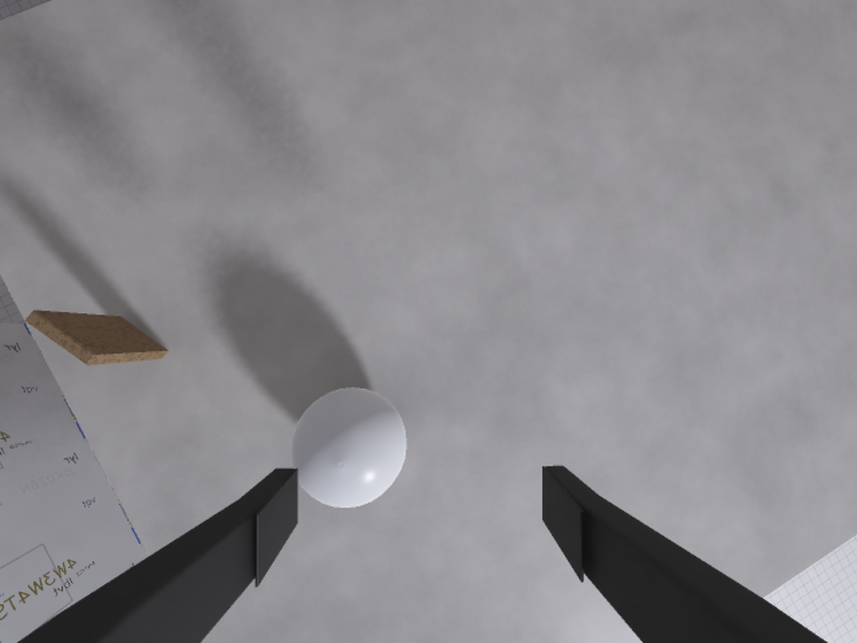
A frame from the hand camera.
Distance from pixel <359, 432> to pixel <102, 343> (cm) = 15.0
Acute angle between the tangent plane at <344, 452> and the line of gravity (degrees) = 80
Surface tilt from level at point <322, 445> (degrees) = 24
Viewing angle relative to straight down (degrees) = 5
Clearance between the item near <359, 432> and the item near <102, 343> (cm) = 10.4
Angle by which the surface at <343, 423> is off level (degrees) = 36
